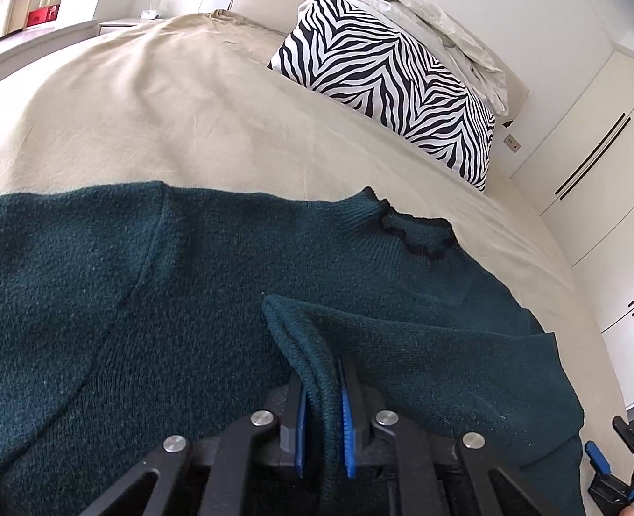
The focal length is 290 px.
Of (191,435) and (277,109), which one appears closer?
(191,435)

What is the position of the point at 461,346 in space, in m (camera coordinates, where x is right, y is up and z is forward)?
(0.101, -0.060, 0.175)

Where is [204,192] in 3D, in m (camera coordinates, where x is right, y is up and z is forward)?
(-0.063, 0.038, 0.151)

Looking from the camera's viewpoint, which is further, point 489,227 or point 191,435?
point 489,227

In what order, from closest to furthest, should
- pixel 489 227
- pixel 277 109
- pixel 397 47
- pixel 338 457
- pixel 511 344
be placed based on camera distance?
pixel 338 457 < pixel 511 344 < pixel 277 109 < pixel 489 227 < pixel 397 47

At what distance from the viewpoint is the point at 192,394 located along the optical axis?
0.09m

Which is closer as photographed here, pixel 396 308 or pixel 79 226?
pixel 79 226

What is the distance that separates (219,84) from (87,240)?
295mm

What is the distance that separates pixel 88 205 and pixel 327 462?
157 millimetres

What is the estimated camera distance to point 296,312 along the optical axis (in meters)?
0.12

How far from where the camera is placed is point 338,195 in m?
0.24

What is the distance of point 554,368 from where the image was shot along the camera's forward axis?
23.4 cm

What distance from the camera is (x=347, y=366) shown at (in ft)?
0.35

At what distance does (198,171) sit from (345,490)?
7.94 inches

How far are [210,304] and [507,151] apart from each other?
2463 mm

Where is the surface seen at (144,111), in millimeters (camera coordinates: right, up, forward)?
(-153, 137, 200)

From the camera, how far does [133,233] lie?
0.12 m

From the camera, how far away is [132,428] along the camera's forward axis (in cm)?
7.0

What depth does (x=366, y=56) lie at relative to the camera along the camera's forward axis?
0.48 m

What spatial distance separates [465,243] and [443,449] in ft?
1.00

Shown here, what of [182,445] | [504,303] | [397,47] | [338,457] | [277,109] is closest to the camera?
[182,445]

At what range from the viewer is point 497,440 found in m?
0.13

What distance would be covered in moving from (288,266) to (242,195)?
0.05 metres
